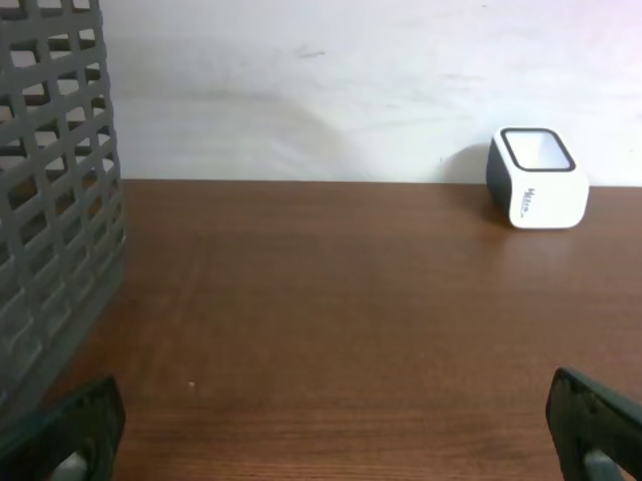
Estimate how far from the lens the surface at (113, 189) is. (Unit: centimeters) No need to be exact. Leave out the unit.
38

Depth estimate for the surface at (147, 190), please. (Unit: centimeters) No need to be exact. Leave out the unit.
61

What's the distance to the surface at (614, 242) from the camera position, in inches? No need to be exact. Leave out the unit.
19

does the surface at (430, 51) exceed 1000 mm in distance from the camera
No.

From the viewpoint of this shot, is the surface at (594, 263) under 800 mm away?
Yes.

